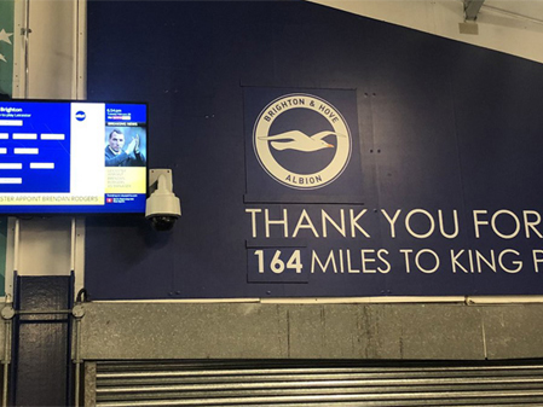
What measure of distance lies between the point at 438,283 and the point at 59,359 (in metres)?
2.29

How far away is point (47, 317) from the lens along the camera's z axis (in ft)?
13.8

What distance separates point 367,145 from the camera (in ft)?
15.8

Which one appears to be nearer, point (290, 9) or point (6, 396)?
point (6, 396)

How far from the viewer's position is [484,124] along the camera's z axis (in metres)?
4.97

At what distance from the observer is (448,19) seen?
5.13 metres

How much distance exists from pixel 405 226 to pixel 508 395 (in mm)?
1181

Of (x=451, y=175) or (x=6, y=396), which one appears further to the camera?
(x=451, y=175)

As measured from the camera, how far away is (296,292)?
4457mm

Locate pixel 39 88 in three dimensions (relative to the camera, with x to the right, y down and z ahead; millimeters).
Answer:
(-1416, -701, 4535)

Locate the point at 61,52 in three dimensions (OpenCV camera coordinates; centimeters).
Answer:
(-130, -94, 461)

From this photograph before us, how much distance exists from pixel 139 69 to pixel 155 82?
13 cm

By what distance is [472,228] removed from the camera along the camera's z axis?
476 centimetres

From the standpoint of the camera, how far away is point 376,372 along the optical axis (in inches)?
175

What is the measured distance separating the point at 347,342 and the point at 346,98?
1570 millimetres

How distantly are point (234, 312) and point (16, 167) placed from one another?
4.90 feet

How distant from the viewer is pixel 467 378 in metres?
4.52

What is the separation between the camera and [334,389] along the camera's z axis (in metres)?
4.37

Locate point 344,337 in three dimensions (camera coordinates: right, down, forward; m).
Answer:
(0.42, 0.79, 4.39)

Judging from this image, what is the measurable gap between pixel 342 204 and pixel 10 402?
2.25m
